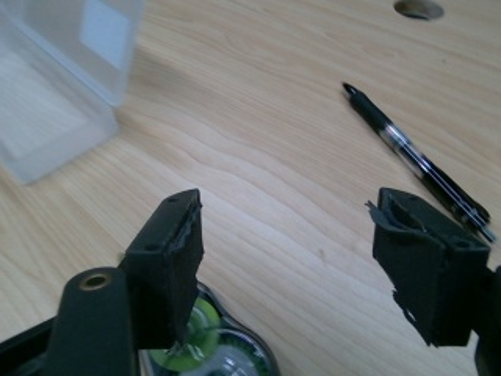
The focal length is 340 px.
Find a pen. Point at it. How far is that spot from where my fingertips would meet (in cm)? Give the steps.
Where the fingertips would meet: pixel (286, 207), depth ≈ 11.2 cm
Pen: pixel (470, 215), depth ≈ 18.0 cm
Ahead = object depth − fingertip depth = 18.0 − 11.2 = 6.8 cm
Right of the fingertips ≈ 10.4 cm
Down from the fingertips ≈ 0.8 cm
Straight-line distance = √(ahead² + right² + down²) = √(6.8² + 10.4² + 0.8²) = 12.5 cm
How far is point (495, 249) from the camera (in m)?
0.178
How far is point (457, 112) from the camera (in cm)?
24.4
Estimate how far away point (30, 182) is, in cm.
20.7
